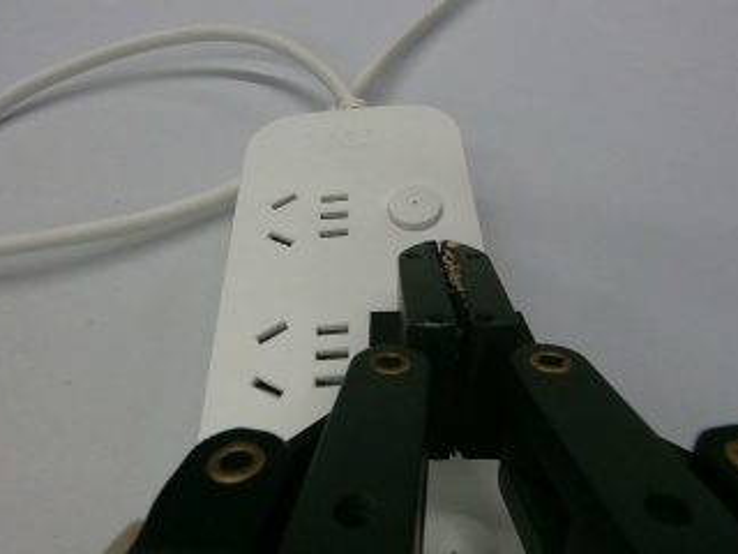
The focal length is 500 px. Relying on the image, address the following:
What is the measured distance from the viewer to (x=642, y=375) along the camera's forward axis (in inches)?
5.06

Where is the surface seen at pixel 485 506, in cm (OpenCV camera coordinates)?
(2.6, 5.1, 11.0)

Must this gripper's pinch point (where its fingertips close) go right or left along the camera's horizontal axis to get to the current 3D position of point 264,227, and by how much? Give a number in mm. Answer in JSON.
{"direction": "left", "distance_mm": 41}

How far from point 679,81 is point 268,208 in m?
0.18

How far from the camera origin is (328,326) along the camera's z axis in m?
0.11

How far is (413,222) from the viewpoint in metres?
0.12

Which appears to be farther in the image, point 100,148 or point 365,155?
point 100,148

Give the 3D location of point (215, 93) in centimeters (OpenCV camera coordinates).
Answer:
(-6.7, -8.0, 22.2)

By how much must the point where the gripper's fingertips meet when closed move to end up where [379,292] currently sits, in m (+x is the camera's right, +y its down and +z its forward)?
(-0.012, -0.005, 0.000)

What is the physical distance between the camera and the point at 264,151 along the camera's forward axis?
0.15m

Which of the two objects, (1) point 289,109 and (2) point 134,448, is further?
(1) point 289,109

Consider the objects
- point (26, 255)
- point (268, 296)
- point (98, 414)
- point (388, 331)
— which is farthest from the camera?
point (26, 255)

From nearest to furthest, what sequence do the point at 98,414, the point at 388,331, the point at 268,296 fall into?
the point at 388,331 → the point at 268,296 → the point at 98,414

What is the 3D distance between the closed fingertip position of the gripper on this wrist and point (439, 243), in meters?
0.02

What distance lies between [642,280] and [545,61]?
118 mm

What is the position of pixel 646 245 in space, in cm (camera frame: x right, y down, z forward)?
(8.7, -1.0, 15.3)

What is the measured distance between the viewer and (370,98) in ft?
0.68

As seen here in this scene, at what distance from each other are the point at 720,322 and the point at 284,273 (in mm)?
121

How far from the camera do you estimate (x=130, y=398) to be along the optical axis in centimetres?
14.0

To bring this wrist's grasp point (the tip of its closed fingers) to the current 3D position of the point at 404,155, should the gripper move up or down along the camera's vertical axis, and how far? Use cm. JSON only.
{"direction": "up", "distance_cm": 4.3}

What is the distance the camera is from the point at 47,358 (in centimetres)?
15.0

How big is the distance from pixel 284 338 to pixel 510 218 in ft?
0.30

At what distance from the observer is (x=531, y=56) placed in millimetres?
217

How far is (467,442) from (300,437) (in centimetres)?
2.8

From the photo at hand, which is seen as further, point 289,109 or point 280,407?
point 289,109

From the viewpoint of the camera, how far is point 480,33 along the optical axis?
23.1 centimetres

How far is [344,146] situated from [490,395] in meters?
0.09
